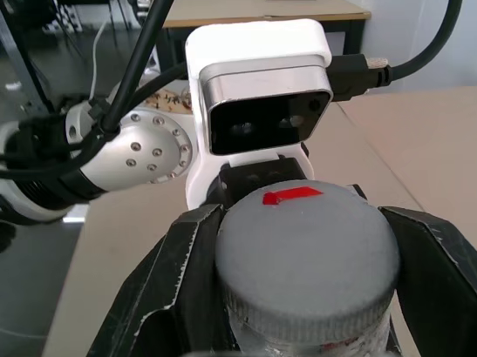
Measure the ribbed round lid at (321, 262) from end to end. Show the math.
Actual size ≈ 4.4 cm
Edges: (216, 262), (398, 262)
Size in the image = 398 − 216 = 182 px
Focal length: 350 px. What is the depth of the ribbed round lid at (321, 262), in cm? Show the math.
Depth = focal length × actual size / size in the image = 350 × 4.4 / 182 = 8.5 cm
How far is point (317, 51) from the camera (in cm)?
11.2
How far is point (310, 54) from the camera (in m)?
0.11
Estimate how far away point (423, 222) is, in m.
0.08
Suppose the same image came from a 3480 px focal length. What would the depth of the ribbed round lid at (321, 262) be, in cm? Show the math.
Depth = focal length × actual size / size in the image = 3480 × 4.4 / 182 = 84.1 cm
